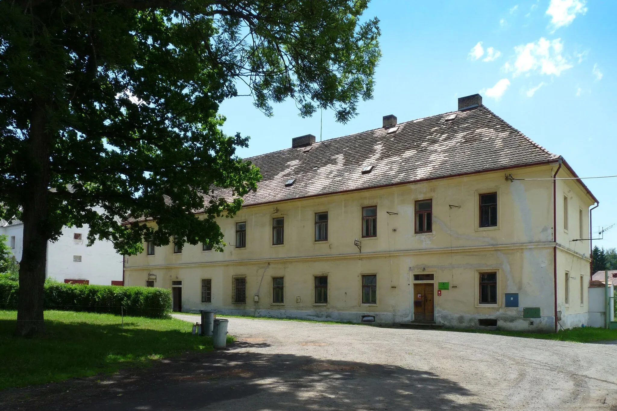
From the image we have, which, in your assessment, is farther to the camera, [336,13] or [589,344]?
[589,344]

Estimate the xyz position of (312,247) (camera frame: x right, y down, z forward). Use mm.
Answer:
(211, 2200, 29219)

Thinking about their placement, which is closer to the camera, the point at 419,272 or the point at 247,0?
the point at 247,0

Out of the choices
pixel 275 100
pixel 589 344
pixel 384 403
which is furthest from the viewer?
pixel 589 344

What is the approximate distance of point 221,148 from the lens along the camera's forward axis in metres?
16.1

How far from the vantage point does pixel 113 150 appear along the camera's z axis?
14484 mm

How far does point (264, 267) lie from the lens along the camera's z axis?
31.2 meters

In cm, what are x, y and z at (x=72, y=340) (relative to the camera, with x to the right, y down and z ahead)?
(-557, 319, 1329)

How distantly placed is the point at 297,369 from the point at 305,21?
7.44 meters

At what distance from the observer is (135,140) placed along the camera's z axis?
1494 centimetres

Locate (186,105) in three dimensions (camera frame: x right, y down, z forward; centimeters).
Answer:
(-334, -273, 1541)

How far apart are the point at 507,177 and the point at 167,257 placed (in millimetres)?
22740

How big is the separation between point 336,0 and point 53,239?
8.83 metres

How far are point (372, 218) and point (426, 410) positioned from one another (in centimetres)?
1959

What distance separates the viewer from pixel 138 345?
536 inches

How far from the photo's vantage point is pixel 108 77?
44.4 feet

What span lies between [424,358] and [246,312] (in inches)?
772

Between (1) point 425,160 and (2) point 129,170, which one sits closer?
(2) point 129,170

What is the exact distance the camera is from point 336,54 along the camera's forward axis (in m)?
13.6

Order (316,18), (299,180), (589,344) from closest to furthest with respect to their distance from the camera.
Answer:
(316,18) → (589,344) → (299,180)

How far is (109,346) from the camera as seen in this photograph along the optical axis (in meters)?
13.2

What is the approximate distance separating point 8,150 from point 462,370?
11355 mm

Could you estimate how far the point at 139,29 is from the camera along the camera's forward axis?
49.0 feet
